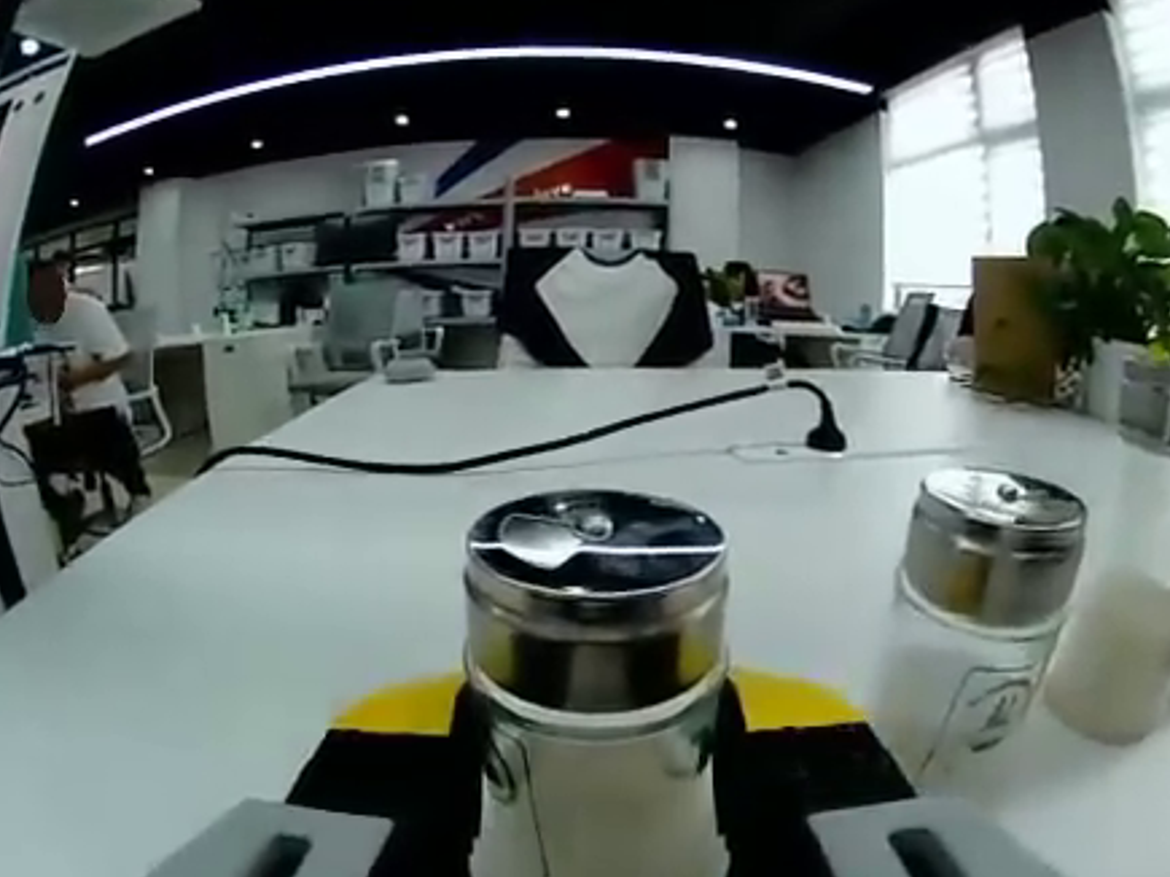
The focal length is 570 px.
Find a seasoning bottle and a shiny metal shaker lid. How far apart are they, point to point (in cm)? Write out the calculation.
Seasoning bottle: pixel (988, 571), depth ~ 9.0 cm
Shiny metal shaker lid: pixel (598, 585), depth ~ 7.6 cm
Difference in the image plane ~ 7.7 cm
Depth difference = 9.0 - 7.6 = 1.4 cm
Straight-line distance = sqrt(difference in the image plane**2 + depth difference**2) = sqrt(7.7**2 + 1.4**2) = 7.8 cm
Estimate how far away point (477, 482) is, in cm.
38.5
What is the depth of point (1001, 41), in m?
2.050
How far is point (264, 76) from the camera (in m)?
2.849
